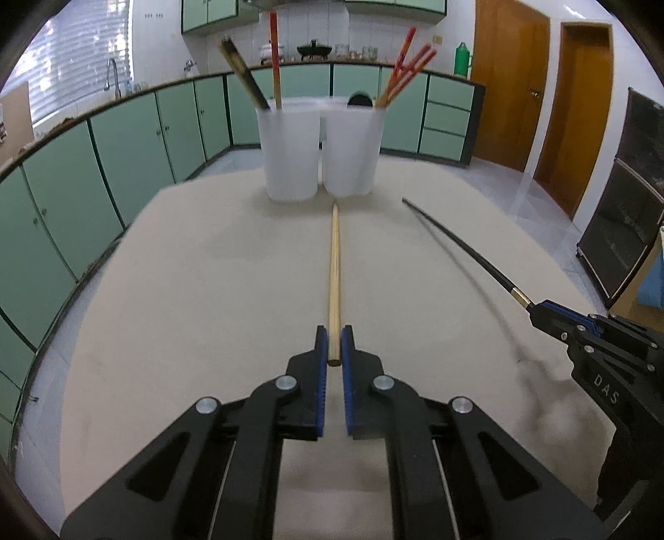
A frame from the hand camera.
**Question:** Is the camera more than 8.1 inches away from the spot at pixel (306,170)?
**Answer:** Yes

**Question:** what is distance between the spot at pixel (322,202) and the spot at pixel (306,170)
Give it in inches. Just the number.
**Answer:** 1.8

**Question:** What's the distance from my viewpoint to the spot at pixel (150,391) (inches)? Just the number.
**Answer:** 5.3

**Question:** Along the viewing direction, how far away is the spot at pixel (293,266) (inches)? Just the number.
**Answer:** 9.1

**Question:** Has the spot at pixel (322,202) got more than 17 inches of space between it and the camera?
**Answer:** No

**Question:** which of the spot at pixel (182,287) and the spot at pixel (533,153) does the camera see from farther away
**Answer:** spot at pixel (533,153)

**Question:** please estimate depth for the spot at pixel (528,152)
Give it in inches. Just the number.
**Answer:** 79.0

